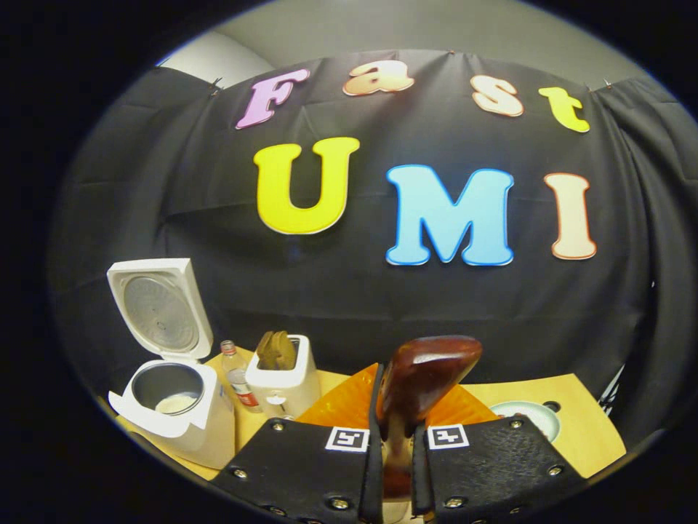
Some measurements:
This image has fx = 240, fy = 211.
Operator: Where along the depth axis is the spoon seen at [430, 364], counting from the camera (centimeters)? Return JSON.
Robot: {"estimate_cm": 6.1}
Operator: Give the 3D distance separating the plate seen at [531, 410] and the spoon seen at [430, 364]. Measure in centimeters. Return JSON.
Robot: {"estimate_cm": 54.6}
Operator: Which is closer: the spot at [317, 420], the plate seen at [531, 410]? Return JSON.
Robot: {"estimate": "spot at [317, 420]"}
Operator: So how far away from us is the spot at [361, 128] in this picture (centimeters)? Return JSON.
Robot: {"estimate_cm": 59.5}
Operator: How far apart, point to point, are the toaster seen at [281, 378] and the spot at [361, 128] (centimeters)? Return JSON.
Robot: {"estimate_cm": 73.4}
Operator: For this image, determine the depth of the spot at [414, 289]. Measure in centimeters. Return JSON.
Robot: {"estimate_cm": 60.1}
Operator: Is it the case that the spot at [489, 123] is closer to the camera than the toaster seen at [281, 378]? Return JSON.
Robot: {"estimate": false}
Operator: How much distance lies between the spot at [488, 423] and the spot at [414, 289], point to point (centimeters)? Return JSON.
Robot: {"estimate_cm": 56.1}
